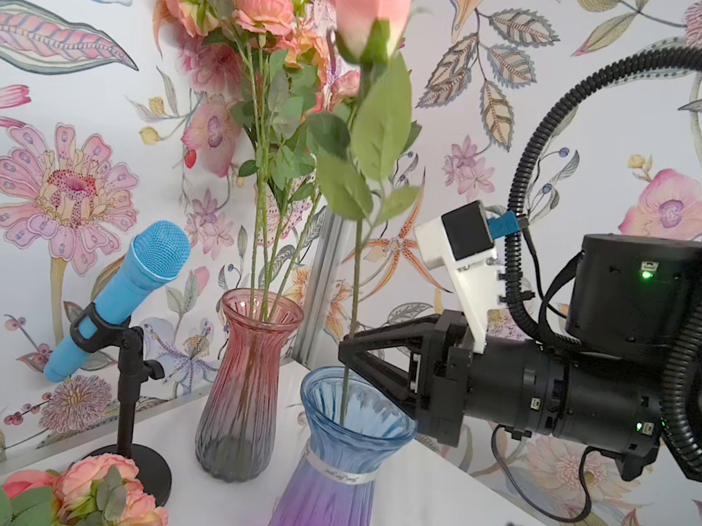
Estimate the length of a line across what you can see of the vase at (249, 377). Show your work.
Actual size ≈ 21.3 cm
Edge pixels: (230, 481), (263, 302)
Size in pixels = √((263 - 230)² + (481 - 302)²) = 182 px
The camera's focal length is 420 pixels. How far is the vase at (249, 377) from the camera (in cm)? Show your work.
Depth = focal length × actual size / size in pixels = 420 × 21.3 / 182 = 49.2 cm
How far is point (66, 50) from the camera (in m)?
0.393
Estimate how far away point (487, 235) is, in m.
0.262
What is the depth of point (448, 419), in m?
0.274
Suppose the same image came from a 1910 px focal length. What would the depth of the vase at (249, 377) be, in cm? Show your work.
Depth = focal length × actual size / size in pixels = 1910 × 21.3 / 182 = 223.5 cm
